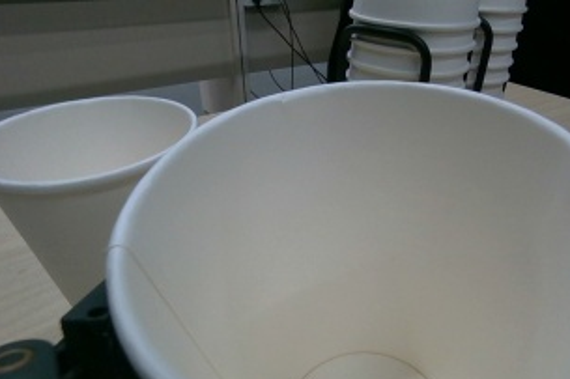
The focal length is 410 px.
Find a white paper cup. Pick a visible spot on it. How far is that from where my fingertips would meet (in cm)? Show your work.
Where the fingertips would meet: at (359, 251), depth ≈ 11.4 cm
White paper cup: at (58, 161), depth ≈ 19.3 cm
Ahead = object depth - fingertip depth = 19.3 - 11.4 = 7.9 cm
Right of the fingertips ≈ -13.7 cm
Down from the fingertips ≈ -3.8 cm
Straight-line distance = √(ahead² + right² + down²) = √(7.9² + (-13.7)² + (-3.8)²) = 16.3 cm
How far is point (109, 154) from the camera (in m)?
0.206
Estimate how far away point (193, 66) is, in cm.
157.5
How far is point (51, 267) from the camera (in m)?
0.169
